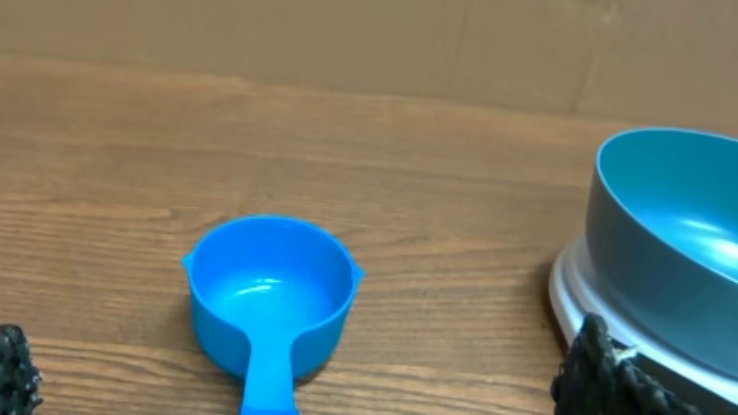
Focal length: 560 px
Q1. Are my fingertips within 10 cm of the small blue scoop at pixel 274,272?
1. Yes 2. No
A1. 2.

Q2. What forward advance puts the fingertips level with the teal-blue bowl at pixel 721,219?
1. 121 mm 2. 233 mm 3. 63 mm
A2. 2.

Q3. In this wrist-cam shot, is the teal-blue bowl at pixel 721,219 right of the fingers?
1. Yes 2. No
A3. 1.

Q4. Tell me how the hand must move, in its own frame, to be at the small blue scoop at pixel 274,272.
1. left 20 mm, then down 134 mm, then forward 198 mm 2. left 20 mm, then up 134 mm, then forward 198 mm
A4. 1.

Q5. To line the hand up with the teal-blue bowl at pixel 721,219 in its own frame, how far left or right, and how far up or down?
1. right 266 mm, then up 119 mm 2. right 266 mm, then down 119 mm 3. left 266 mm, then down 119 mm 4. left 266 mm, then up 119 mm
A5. 2.

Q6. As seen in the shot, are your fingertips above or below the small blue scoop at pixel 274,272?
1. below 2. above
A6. 1.

